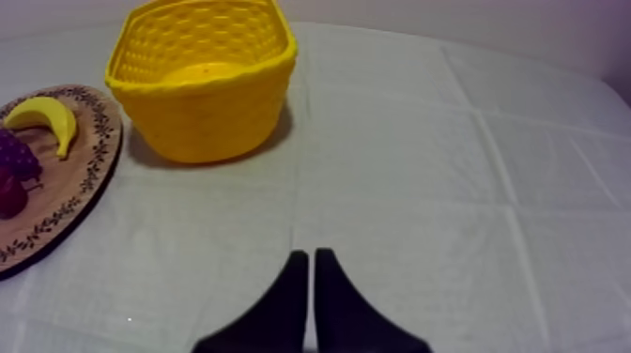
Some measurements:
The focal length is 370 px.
camera to the grapes at (18, 155) distance pls
1. 6 inches
2. 11 inches
Answer:
2
camera to the basket at (202, 102) distance pls
1. 19 inches
2. 11 inches
Answer:
2
camera to the spot at pixel (182, 150) distance pls
1. 13 inches
2. 4 inches
3. 7 inches
4. 23 inches
Answer:
1
camera to the spot at pixel (466, 50) distance pls
1. 11 inches
2. 23 inches
3. 16 inches
Answer:
2
camera to the spot at pixel (313, 83) distance pls
1. 4 inches
2. 7 inches
3. 11 inches
4. 18 inches
Answer:
4
camera to the spot at pixel (174, 91) distance pls
1. 10 inches
2. 4 inches
3. 6 inches
4. 2 inches
Answer:
1
I'd like the distance from the camera to the spot at pixel (114, 305).
1. 40 inches
2. 19 inches
3. 9 inches
Answer:
3
